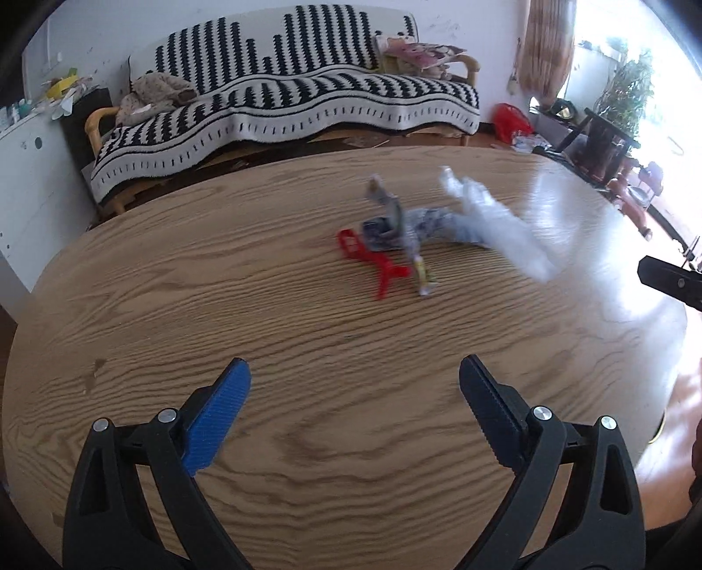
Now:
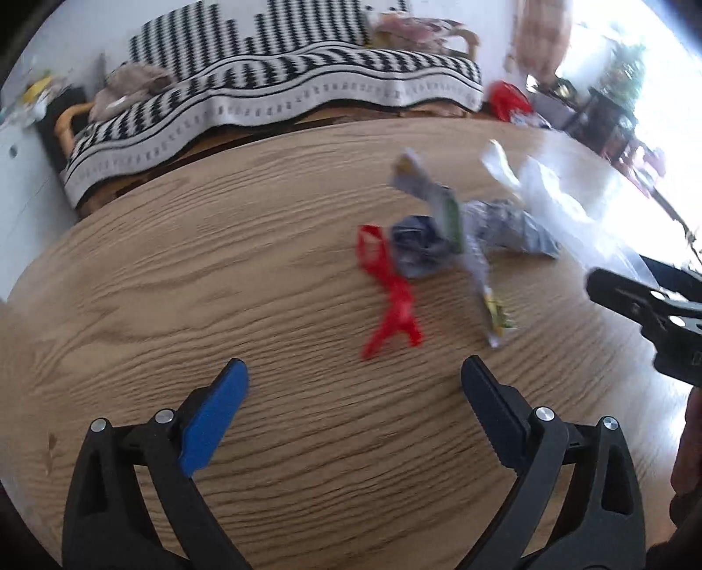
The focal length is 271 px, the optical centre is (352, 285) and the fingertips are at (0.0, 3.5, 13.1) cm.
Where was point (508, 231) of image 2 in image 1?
[442, 226]
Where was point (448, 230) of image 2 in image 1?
[395, 223]
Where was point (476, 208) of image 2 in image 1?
[418, 211]
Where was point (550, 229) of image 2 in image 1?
[476, 227]
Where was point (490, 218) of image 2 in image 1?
[427, 217]
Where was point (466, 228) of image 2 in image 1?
[407, 223]
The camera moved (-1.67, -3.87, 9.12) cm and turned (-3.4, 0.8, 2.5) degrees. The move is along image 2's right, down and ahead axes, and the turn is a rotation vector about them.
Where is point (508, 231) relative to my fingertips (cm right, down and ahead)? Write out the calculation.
Same point in image 1: (442, 226)
Lens distortion: too large to triangulate
Depth by eye ≈ 13.6 cm
Right of the camera ≈ 9.0 cm
Down from the camera ≈ -3.2 cm
Offset = (right, down, depth) - fingertips = (9.0, -3.2, 13.6) - (0.0, 3.5, 13.1) = (9.0, -6.7, 0.5) cm
Would the fingertips close on that exact spot? no
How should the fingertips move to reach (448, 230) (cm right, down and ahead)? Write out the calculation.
Same point in image 1: (395, 223)
Lens distortion: too large to triangulate
Depth by eye ≈ 12.3 cm
Right of the camera ≈ 4.6 cm
Down from the camera ≈ -2.7 cm
Offset = (right, down, depth) - fingertips = (4.6, -2.7, 12.3) - (0.0, 3.5, 13.1) = (4.6, -6.2, -0.8) cm
Would the fingertips close on that exact spot? no
